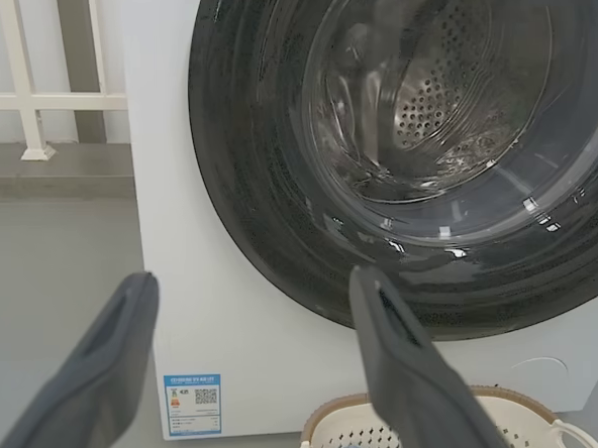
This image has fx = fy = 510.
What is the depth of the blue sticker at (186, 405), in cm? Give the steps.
Physical span ≈ 6.2 cm
Endpoints: (166, 405), (220, 405)
Span in the image = 220 − 166 = 54 px
Distance from the camera = focal length × physical span ÷ span in the image = 510 × 6.2 ÷ 54 = 58.6 cm
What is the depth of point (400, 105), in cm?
48.3
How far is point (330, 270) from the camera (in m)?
0.46
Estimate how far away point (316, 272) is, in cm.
46.4
